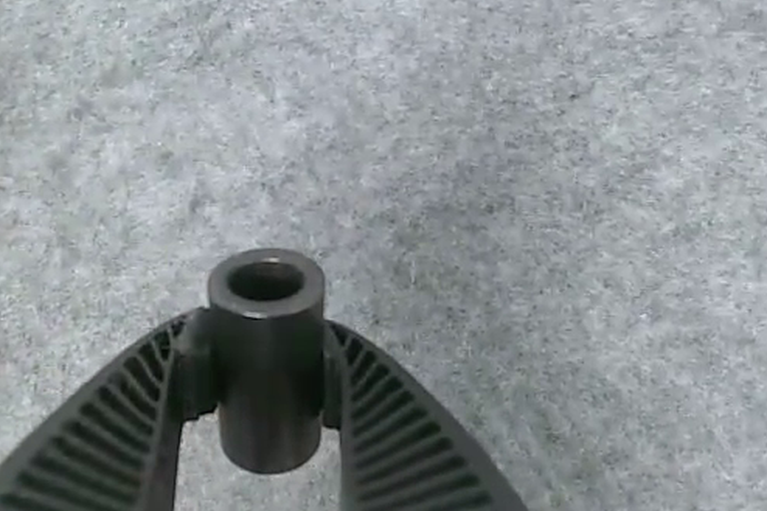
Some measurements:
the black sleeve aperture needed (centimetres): 2.5
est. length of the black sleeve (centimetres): 4.1
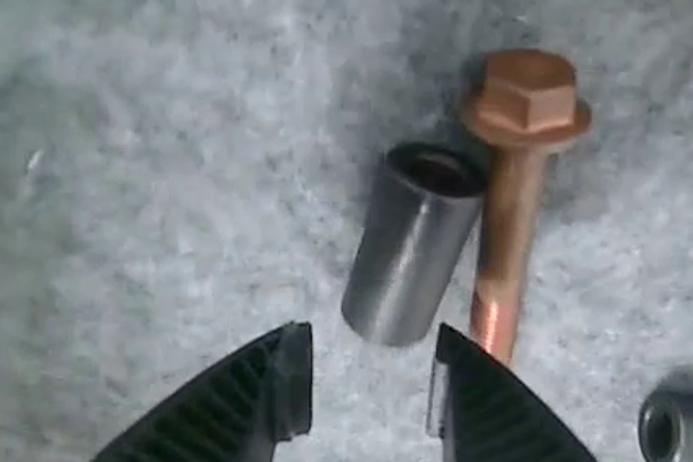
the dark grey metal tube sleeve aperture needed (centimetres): 1.7
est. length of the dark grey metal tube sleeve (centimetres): 3.9
